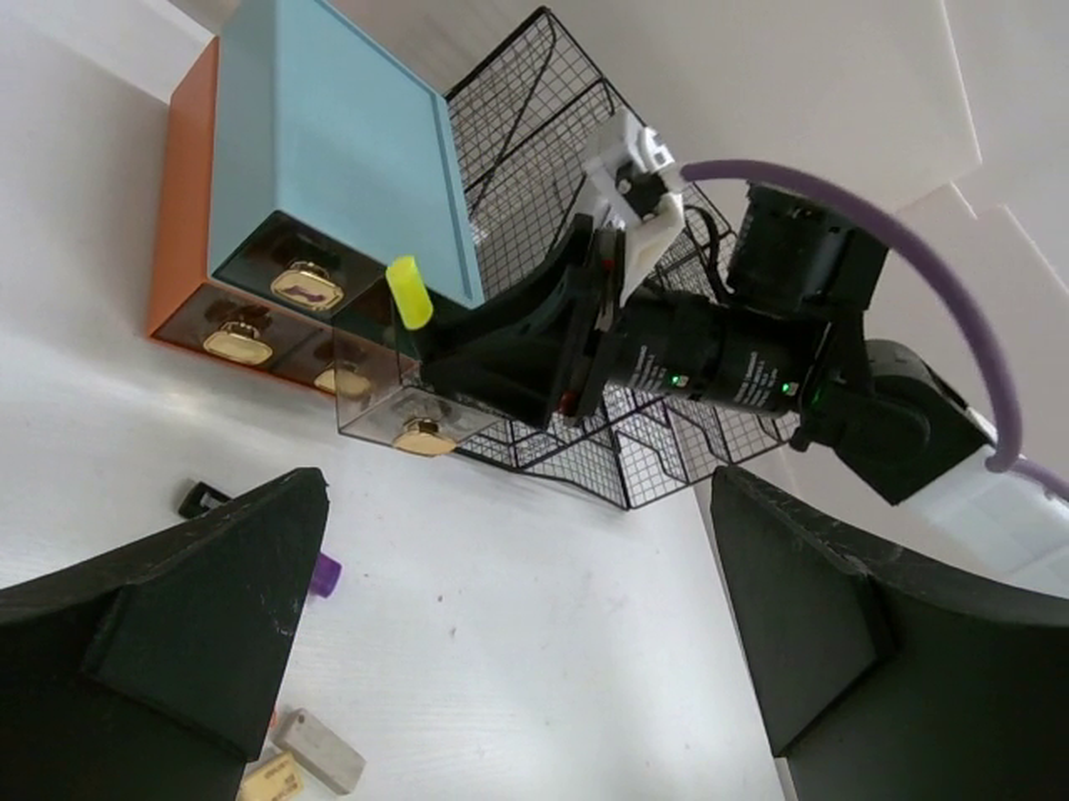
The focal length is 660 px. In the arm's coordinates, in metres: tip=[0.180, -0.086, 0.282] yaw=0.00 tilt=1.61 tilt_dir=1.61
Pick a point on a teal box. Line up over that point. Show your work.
Teal box: at (336, 174)
Where the gripper would land: (42, 730)
Error right in the picture ≈ -0.021 m (measured parallel to the ground, though from here the point appears right of the landing spot)
Error up in the picture ≈ 0.275 m
Picture right, in the arm's axes = (cos(yaw), sin(yaw)) = (cos(0.00), sin(0.00)) = (1.000, 0.000)
Picture up, in the arm's axes = (-sin(yaw), cos(yaw)) = (0.000, 1.000)
Move = error right × picture right + error up × picture up = -0.021 × (1.000, 0.000) + 0.275 × (0.000, 1.000) = (-0.021, 0.275) m
New position = tip + move = (0.180, -0.086) + (-0.021, 0.275) = (0.159, 0.189) m
Distance to move = √((-0.021)² + 0.275²) = 0.276 m
Already lined up (within 0.02 m)? 0.276 ≥ 0.02, so no
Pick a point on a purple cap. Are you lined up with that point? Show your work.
Purple cap: at (324, 583)
Where the gripper would land: (42, 730)
Error right in the picture ≈ 0.110 m
Error up in the picture ≈ 0.110 m
Picture right, in the arm's axes = (cos(yaw), sin(yaw)) = (cos(0.00), sin(0.00)) = (1.000, 0.000)
Picture up, in the arm's axes = (-sin(yaw), cos(yaw)) = (0.000, 1.000)
Move = error right × picture right + error up × picture up = 0.110 × (1.000, 0.000) + 0.110 × (0.000, 1.000) = (0.110, 0.110) m
New position = tip + move = (0.180, -0.086) + (0.110, 0.110) = (0.290, 0.024) m
Distance to move = √(0.110² + 0.110²) = 0.156 m
Lined up (within 0.02 m)? 0.156 ≥ 0.02, so no
